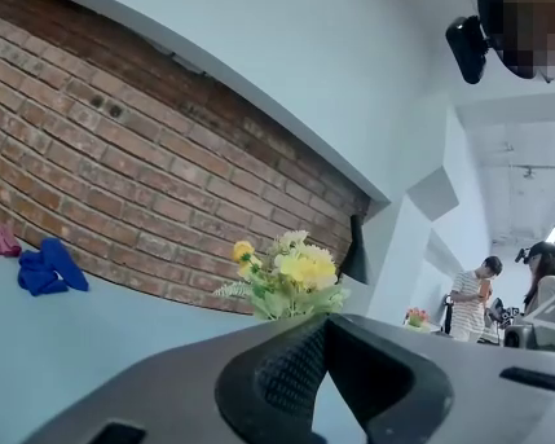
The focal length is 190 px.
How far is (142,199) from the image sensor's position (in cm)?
53.0

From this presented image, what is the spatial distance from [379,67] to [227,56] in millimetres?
746

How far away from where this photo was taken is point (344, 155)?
66.0cm

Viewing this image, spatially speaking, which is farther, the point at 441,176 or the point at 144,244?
the point at 441,176

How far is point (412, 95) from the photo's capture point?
863 millimetres

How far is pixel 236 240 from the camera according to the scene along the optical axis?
663mm

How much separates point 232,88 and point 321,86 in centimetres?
29.9

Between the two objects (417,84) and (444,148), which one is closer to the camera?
(444,148)

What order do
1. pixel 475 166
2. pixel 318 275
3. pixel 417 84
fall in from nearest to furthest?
pixel 318 275, pixel 417 84, pixel 475 166

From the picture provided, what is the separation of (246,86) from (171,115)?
23.8cm

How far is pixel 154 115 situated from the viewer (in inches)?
20.11

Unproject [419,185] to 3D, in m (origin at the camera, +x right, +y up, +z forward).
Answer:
(0.651, 0.172, 0.739)

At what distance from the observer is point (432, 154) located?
0.690m

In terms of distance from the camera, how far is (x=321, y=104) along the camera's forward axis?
592 millimetres

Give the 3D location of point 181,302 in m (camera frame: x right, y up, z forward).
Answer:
(-0.312, -0.252, 0.598)

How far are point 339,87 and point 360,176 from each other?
0.364 metres

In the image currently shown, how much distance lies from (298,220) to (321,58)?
0.618m

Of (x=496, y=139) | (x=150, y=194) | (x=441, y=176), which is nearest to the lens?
(x=150, y=194)

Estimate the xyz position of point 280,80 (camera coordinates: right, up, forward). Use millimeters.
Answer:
(-10, 422, 517)

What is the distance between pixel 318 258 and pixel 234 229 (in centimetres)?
43.8

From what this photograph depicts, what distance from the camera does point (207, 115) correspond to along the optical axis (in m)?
0.576

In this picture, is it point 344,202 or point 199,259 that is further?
point 344,202

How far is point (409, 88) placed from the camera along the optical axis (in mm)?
844
